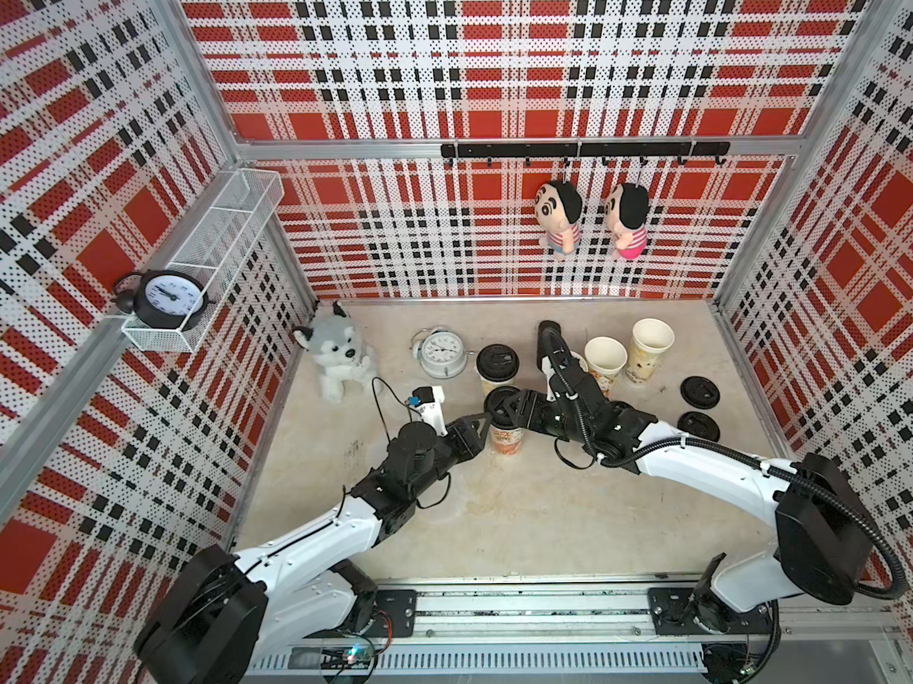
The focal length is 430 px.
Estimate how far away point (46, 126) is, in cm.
55.1
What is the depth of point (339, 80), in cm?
82.8
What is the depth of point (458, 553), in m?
0.82
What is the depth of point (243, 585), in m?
0.45
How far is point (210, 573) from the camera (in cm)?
42.9
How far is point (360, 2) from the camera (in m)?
0.74
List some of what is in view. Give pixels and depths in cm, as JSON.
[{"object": "black alarm clock on shelf", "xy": [176, 301], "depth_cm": 65.2}, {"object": "hanging boy doll striped shirt", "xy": [560, 205], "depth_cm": 92.6}, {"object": "white twin-bell alarm clock", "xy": [440, 353], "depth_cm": 106.7}, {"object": "green circuit board with wires", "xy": [354, 660], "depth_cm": 70.3}, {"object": "hanging doll pink shirt", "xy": [627, 213], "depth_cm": 95.9}]
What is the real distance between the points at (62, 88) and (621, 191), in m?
0.93
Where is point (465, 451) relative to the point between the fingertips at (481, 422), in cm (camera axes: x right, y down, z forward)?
-2.2, 3.0, -10.3
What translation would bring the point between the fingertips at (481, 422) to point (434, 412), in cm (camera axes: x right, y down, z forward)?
-7.7, -3.5, -8.9
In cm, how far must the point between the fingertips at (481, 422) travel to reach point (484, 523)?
20.6
